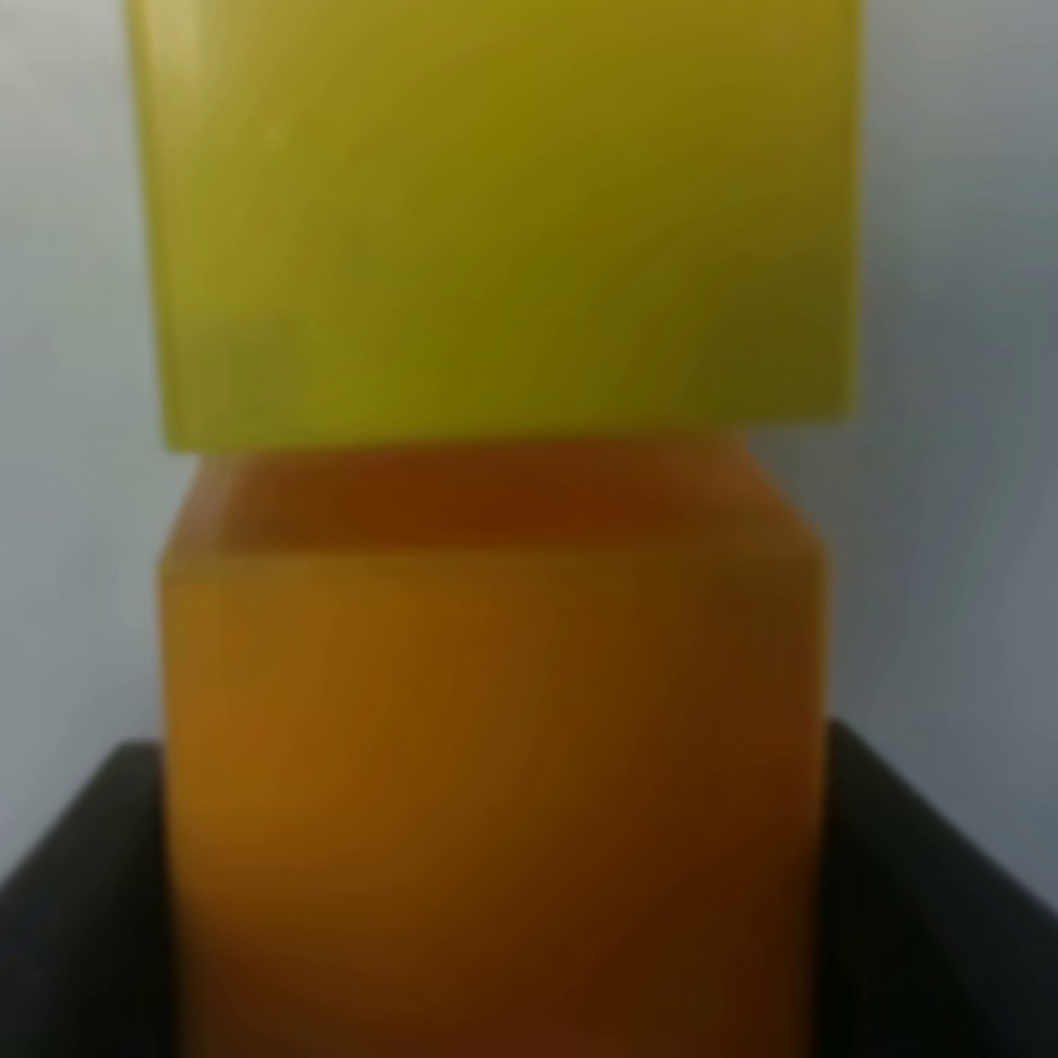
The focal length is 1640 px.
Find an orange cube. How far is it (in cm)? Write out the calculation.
Position in the image: (494, 763)
Endpoints: (168, 747), (825, 747)
Span in pixels = 825 - 168 = 657 px
Real span: about 4.0 cm
Depth = focal length * real span / span in pixels = 1640 * 4.0 / 657 = 10.0 cm
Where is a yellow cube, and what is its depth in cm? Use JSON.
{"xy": [494, 87], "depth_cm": 8.6}
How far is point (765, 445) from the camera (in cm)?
13.3
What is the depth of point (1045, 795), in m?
0.102
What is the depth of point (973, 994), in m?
0.094
